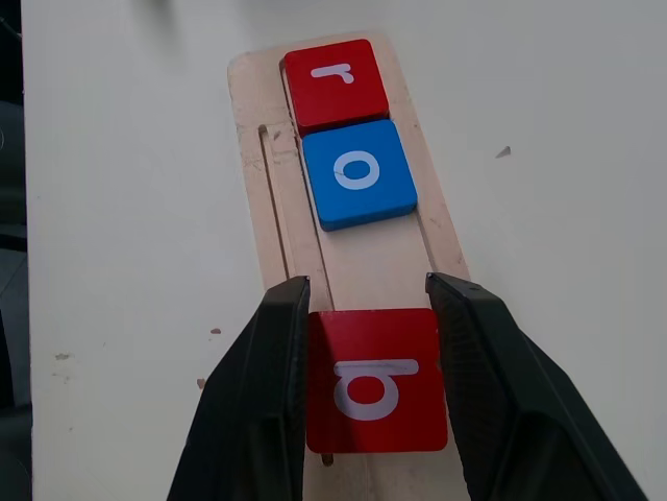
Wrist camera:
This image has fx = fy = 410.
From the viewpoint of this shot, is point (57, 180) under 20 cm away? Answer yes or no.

Yes

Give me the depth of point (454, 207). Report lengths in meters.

Roughly 0.144 m from the viewpoint.

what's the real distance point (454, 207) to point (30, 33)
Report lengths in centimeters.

Roughly 17.7 cm in a straight line.

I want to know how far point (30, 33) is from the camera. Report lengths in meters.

Approximately 0.161 m.

